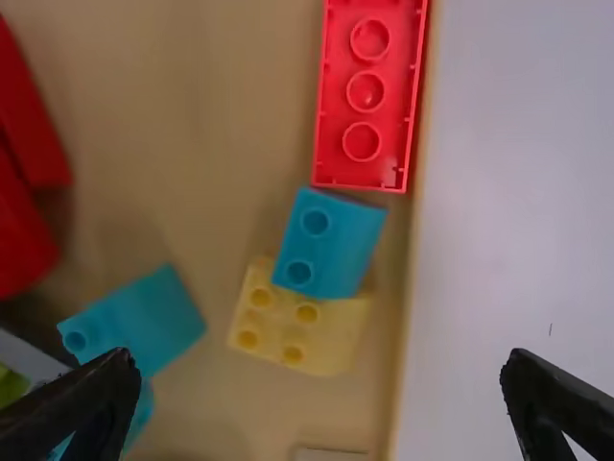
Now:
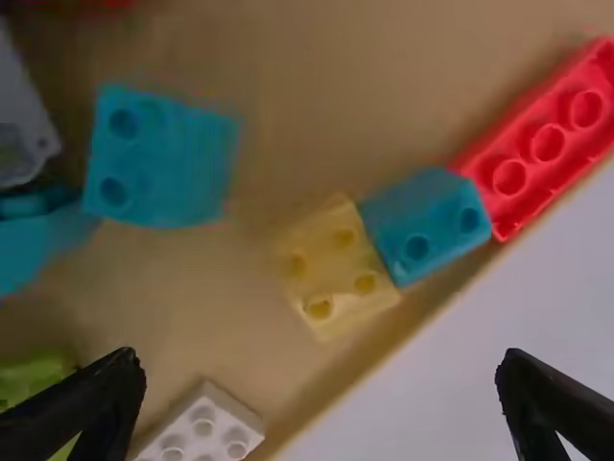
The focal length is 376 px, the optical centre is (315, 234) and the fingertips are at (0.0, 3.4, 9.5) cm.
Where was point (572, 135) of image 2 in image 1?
[381, 65]
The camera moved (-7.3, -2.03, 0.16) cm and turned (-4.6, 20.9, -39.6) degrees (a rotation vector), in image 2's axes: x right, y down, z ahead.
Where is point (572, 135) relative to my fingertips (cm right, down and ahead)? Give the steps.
In image 1: (381, 65)
Lens distortion: small
Without the rotation = (381, 65) rotated by (4.6, -20.9, 39.6) degrees = (355, 75)
Disparity in x = 355 - 572 = -217 px
Pixels from centre = 355 - 315 = 40 px
Depth = (focal length * move right - pixels from centre * move ahead) / disparity = (376 * (-7.3) - 40 * 0.16) / (-217) = (-2744.8 - 6.4) / (-217) = -2751.2 / (-217) = 12.7 cm
Right of the camera = (x - centre x) * depth / focal length = (572 - 315) * 12.7 / 376 = 8.7 cm
Down from the camera = (y - centre y) * depth / focal length = (135 - 234) * 12.7 / 376 = -3.3 cm
Offset = (right, down, depth) - fingertips = (8.7, -3.3, 12.7) - (0.0, 3.4, 9.5) = (8.7, -6.7, 3.2) cm
Is that point where the fingertips would close? no
